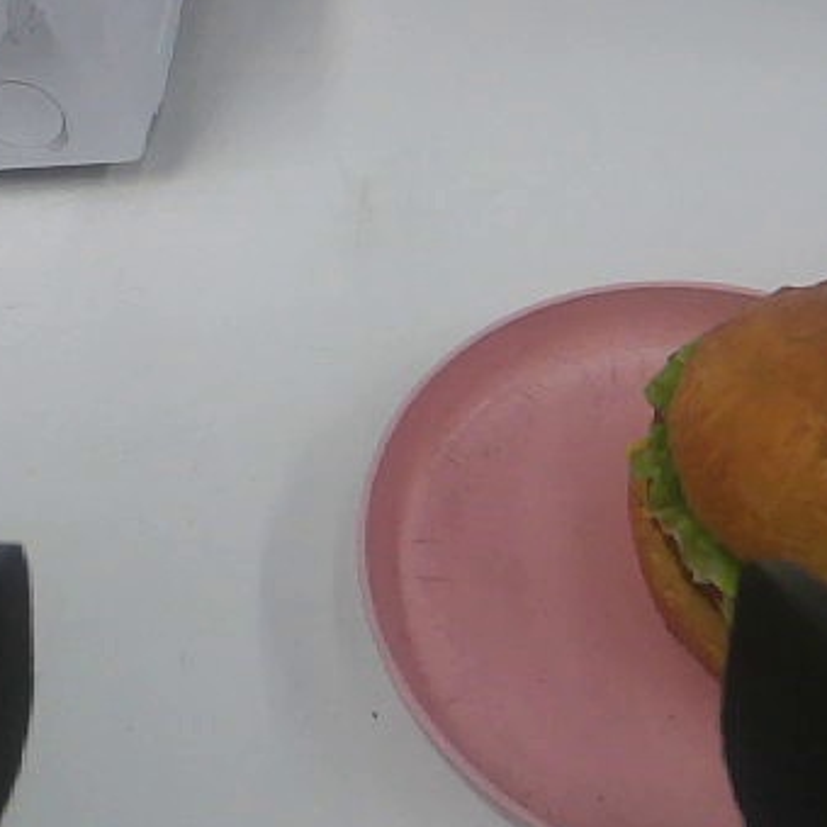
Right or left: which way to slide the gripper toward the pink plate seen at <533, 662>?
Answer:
right
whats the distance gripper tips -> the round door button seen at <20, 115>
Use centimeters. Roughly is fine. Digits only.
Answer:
43
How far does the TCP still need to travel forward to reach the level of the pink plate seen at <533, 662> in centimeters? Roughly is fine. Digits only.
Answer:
21
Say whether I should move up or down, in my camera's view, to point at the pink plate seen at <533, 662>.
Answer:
down
